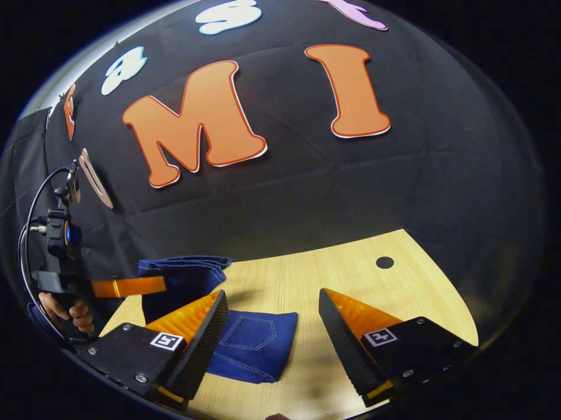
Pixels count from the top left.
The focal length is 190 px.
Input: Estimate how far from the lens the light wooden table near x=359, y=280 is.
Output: It's about 0.441 m away.
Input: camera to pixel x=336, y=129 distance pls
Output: It's 0.377 m away.
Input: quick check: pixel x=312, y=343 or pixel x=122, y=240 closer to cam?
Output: Pixel x=312, y=343, I think.
